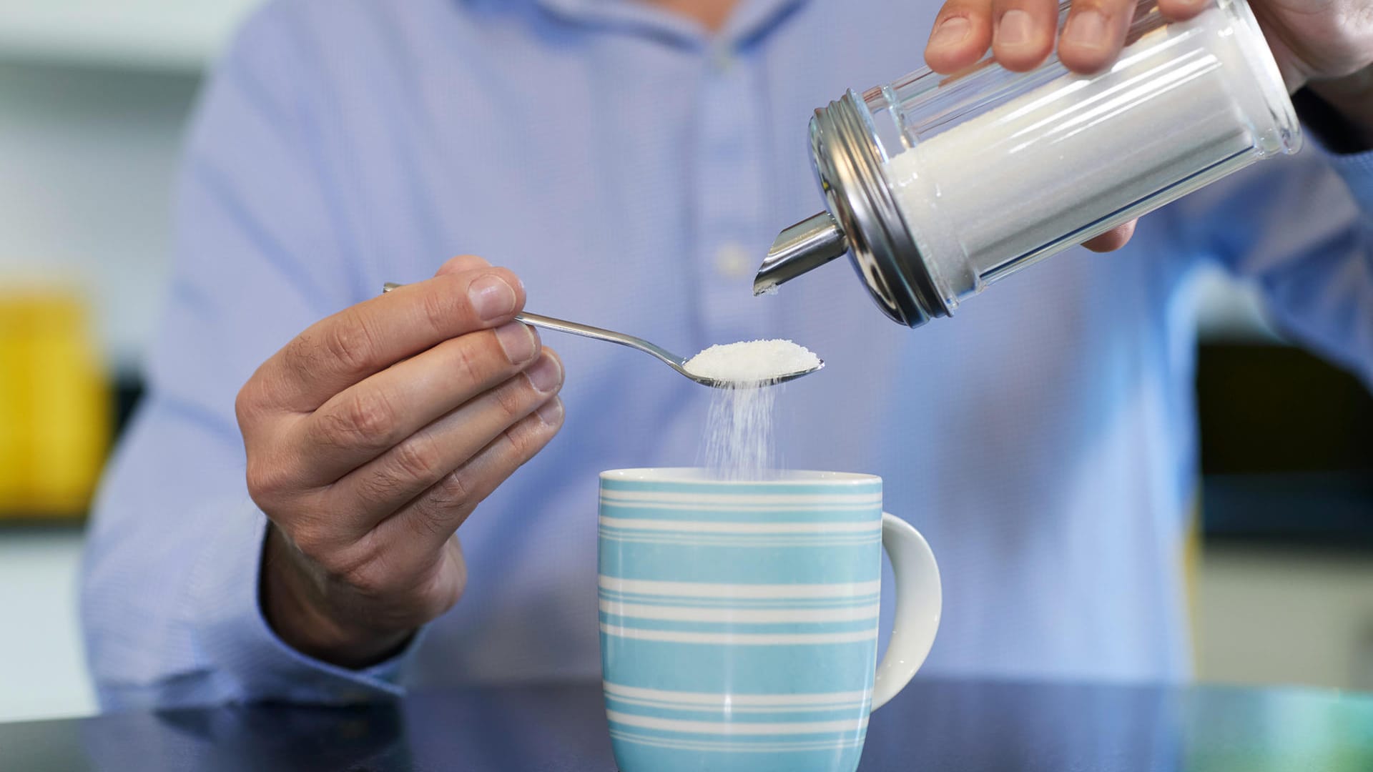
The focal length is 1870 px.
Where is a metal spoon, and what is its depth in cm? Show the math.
Position in the image: (633, 344)
Opposite edges: (382, 286), (819, 368)
Span in pixels = √((819 − 382)² + (368 − 286)²) = 445 px
Physical span ≈ 13.3 cm
Depth = focal length × physical span / span in pixels = 1870 × 13.3 / 445 = 55.9 cm
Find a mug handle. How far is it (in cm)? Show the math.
Position in the image: (908, 607)
Opposite edges: (886, 703), (913, 526)
Span in pixels = √((913 − 886)² + (703 − 526)²) = 179 px
Physical span ≈ 5.5 cm
Depth = focal length × physical span / span in pixels = 1870 × 5.5 / 179 = 57.5 cm
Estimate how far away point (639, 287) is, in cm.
83.3
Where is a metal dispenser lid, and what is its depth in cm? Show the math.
Position in the image: (856, 223)
Opposite edges: (817, 110), (905, 324)
Span in pixels = √((905 − 817)² + (324 − 110)²) = 231 px
Physical span ≈ 6.7 cm
Depth = focal length × physical span / span in pixels = 1870 × 6.7 / 231 = 54.2 cm
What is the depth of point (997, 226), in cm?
53.2
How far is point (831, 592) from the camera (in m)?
0.527
